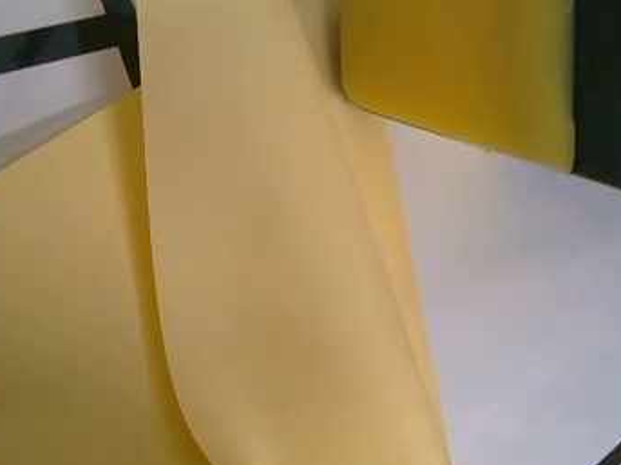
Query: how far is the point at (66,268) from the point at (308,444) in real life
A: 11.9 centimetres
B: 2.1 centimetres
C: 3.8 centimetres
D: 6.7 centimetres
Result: C
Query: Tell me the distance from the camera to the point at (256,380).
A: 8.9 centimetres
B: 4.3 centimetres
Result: A
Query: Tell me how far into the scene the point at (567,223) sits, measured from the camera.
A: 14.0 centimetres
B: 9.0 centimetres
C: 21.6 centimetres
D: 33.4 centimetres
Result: A
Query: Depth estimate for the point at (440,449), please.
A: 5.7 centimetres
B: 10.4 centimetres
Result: B
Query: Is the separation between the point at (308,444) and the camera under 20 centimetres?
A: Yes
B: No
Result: A
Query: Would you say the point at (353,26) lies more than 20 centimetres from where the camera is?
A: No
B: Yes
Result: A
